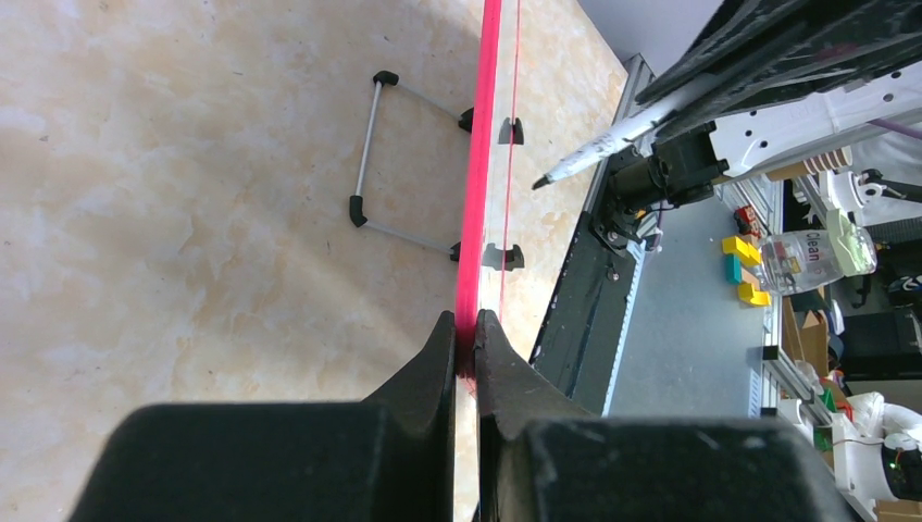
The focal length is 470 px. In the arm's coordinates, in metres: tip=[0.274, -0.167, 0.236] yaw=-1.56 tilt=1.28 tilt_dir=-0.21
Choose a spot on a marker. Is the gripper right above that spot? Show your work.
Marker: pixel (635, 125)
Going straight down, the gripper lands at: (273, 376)
Gap right in the picture ≈ 0.056 m
Gap up in the picture ≈ 0.079 m
Picture right, in the arm's axes = (cos(yaw), sin(yaw)) = (cos(-1.56), sin(-1.56)) = (0.011, -1.000)
Picture up, in the arm's axes = (-sin(yaw), cos(yaw)) = (1.000, 0.011)
Move = gap right × picture right + gap up × picture up = 0.056 × (0.011, -1.000) + 0.079 × (1.000, 0.011) = (0.080, -0.055) m
New position = tip + move = (0.274, -0.167) + (0.080, -0.055) = (0.354, -0.222) m
Length of the move = √(0.080² + (-0.055)²) = 0.097 m
Lined up (within 0.02 m)? 0.097 ≥ 0.02, so no
